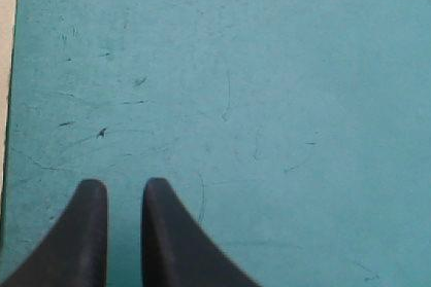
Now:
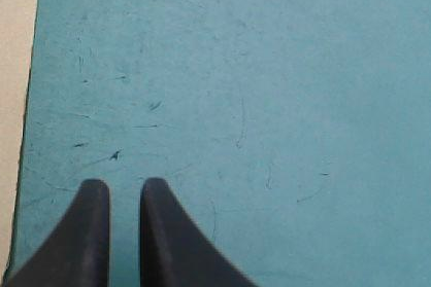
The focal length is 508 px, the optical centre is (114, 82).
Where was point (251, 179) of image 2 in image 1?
[238, 151]
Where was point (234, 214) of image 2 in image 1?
[222, 186]
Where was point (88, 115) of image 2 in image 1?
[73, 94]
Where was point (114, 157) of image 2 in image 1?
[101, 135]
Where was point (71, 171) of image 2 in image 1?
[58, 150]
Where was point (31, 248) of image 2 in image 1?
[20, 228]
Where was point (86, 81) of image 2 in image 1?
[70, 60]
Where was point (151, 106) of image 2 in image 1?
[136, 82]
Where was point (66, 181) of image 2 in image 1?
[53, 160]
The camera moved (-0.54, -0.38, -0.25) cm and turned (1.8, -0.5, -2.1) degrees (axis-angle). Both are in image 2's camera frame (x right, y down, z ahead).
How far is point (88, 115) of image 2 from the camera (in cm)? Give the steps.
Match in image 1: (73, 94)
Lens distortion: small
With the camera's turn undone = (73, 94) rotated by (-1.8, 0.5, 2.1) degrees = (77, 109)
Disparity in x = 77 - 88 = -11 px
Pixels from centre = 77 - 114 = -37 px
Depth = (focal length · move right - pixels from centre · move ahead) / disparity = (508 · (-0.54) - (-37) · (-0.25)) / (-11) = (-274.32 - 9.25) / (-11) = -283.57 / (-11) = 25.8 cm
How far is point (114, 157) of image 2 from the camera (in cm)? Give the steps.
Match in image 1: (101, 135)
Lens distortion: small
With the camera's turn undone = (101, 135) rotated by (-1.8, 0.5, 2.1) degrees = (103, 151)
Disparity in x = 103 - 114 = -11 px
Pixels from centre = 103 - 114 = -11 px
Depth = (focal length · move right - pixels from centre · move ahead) / disparity = (508 · (-0.54) - (-11) · (-0.25)) / (-11) = (-274.32 - 2.75) / (-11) = -277.07 / (-11) = 25.2 cm
